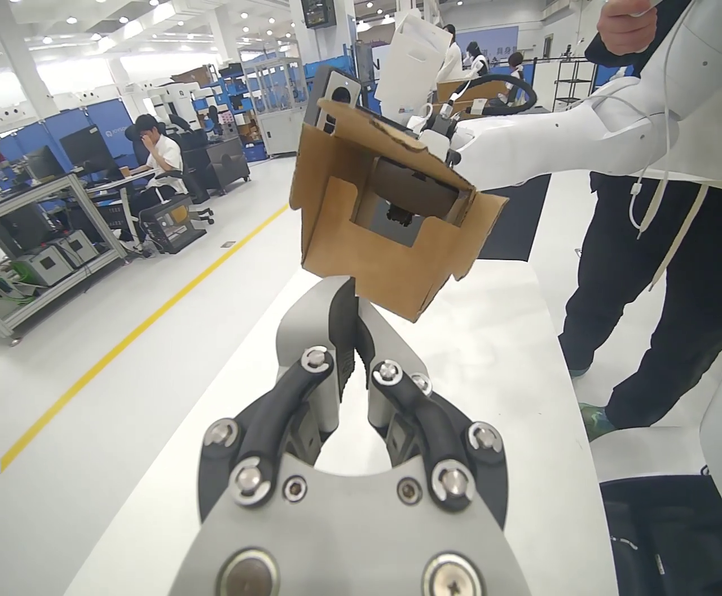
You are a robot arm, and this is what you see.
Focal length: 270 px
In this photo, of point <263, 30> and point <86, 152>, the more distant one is point <263, 30>.
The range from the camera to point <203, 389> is 132 centimetres.
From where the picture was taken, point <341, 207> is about 16 centimetres away.
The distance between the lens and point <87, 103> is 477 centimetres.
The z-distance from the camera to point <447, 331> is 51 centimetres.
